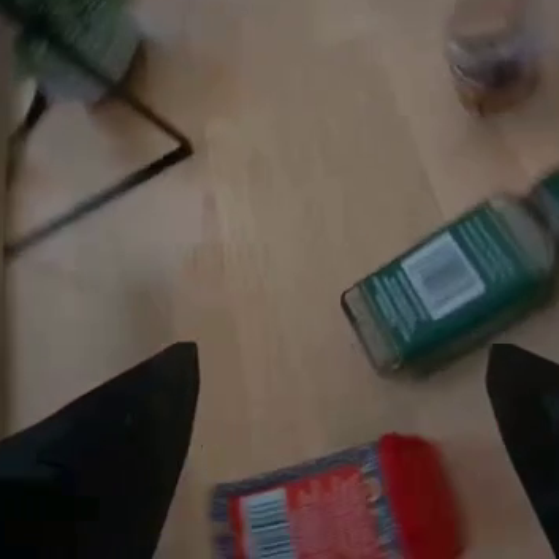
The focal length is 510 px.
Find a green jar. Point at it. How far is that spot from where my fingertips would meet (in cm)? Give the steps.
Where the fingertips would meet: at (353, 368), depth ~ 11.0 cm
Green jar: at (477, 274), depth ~ 19.5 cm
Ahead = object depth - fingertip depth = 19.5 - 11.0 = 8.5 cm
Right of the fingertips ~ 5.5 cm
Down from the fingertips ~ -2.1 cm
Distance = sqrt(ahead**2 + right**2 + down**2) = sqrt(8.5**2 + 5.5**2 + (-2.1)**2) = 10.3 cm
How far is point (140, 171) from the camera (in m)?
0.377
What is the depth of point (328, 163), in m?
0.298
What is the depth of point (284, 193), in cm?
30.8
